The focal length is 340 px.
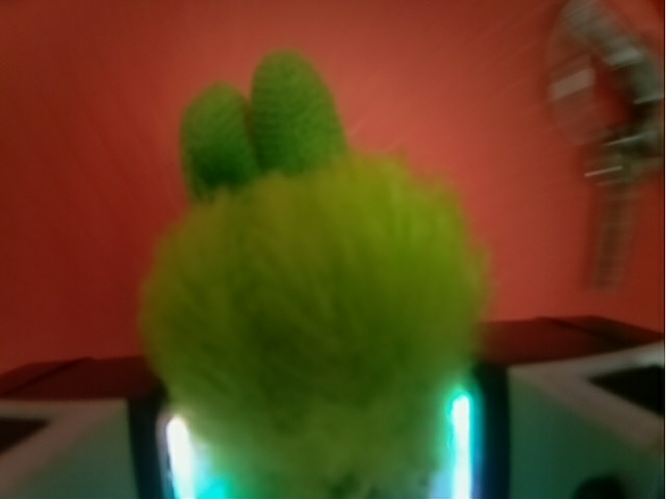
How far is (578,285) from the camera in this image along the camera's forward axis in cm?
10.4

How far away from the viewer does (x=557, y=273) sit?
102mm
